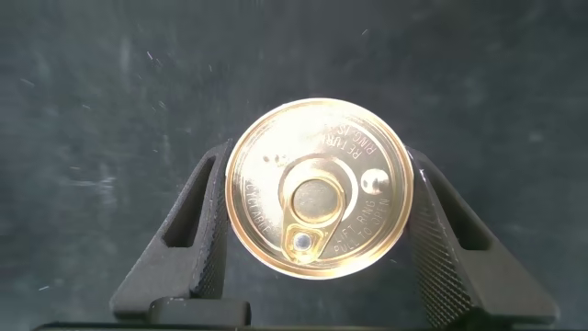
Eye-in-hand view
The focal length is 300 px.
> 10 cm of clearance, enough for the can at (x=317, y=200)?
Yes
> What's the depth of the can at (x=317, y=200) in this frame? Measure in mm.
101 mm
